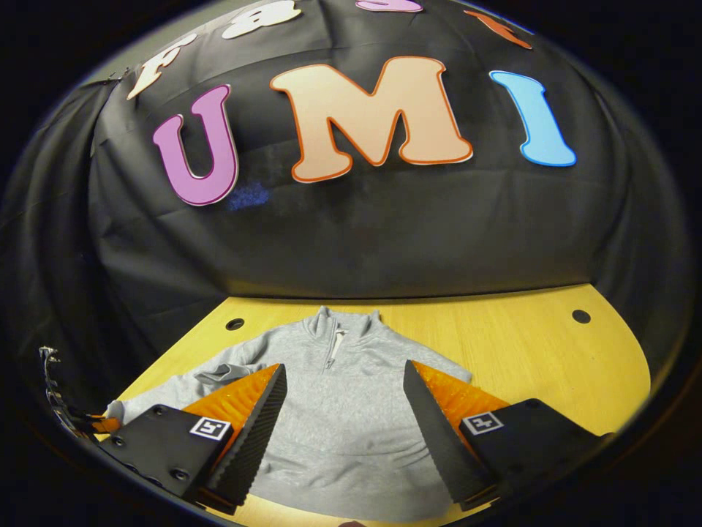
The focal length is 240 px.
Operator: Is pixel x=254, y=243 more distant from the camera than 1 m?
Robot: no
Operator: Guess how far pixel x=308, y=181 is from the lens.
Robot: 46.0 cm
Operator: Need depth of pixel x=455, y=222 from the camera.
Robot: 45.5 cm
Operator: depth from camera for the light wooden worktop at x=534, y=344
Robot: 32.9 cm
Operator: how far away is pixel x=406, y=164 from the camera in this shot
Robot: 42.1 cm
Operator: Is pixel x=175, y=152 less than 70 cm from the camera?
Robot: yes
